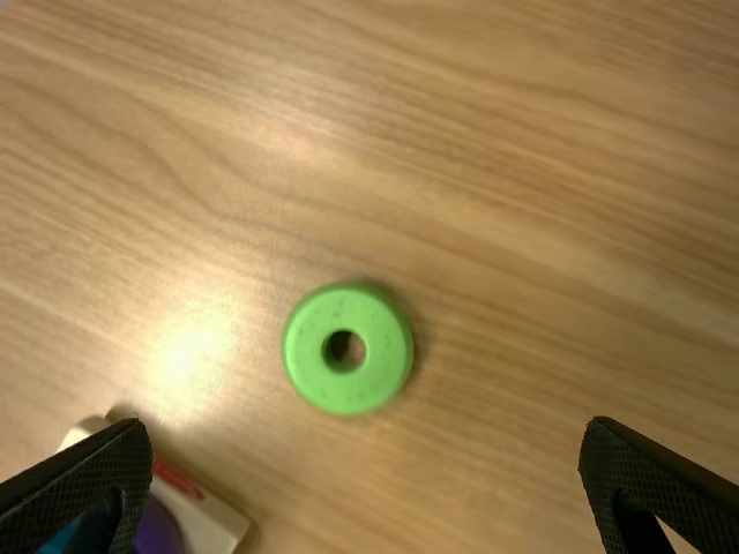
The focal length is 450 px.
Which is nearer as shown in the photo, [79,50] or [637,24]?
[637,24]

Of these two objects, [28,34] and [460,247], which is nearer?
[460,247]

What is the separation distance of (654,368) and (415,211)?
0.117 metres

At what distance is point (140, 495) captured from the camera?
0.092 meters

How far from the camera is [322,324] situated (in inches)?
6.83

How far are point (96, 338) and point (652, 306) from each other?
24.2 centimetres

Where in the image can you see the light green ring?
(348, 350)

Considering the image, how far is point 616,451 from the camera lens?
81mm

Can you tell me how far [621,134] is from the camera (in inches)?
7.22

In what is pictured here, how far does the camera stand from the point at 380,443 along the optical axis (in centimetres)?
19.0

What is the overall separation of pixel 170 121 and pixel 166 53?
3.2cm

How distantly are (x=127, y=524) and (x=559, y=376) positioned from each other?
16.0 cm

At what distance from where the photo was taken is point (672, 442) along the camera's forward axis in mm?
179

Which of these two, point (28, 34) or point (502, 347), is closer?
point (502, 347)

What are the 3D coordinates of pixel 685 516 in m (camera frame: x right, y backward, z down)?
(0.046, -0.064, 0.034)

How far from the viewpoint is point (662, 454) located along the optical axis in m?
0.072

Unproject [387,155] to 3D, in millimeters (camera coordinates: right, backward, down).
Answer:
(11, -193, -53)

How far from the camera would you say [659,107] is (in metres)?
0.182
